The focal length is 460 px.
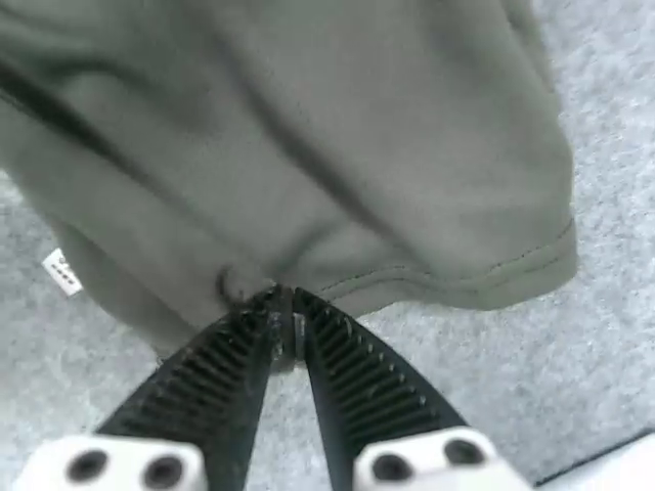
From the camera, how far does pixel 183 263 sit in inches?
6.25

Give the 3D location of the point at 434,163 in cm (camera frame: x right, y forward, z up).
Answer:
(3.6, 14.9, 2.4)

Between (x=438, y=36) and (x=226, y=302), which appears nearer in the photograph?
(x=438, y=36)

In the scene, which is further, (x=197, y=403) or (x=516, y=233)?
(x=516, y=233)

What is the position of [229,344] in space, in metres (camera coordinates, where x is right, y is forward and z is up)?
(-0.021, 0.107, -0.024)

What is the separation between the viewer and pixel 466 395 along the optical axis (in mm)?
199

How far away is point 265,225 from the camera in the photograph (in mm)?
156

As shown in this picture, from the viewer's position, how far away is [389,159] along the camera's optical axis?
0.15 meters

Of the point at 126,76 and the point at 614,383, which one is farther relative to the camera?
the point at 614,383

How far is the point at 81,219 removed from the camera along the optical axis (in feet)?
0.49

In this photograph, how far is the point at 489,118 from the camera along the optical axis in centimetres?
14.5

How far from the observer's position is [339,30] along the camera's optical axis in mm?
133

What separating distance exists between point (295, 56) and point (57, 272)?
0.391 ft

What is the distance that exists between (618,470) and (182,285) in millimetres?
203

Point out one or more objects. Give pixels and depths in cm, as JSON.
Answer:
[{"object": "dark shirt", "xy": [307, 133], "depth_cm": 14.3}]

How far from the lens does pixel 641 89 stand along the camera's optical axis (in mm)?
152

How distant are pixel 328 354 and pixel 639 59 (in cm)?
13.7

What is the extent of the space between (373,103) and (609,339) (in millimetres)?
138
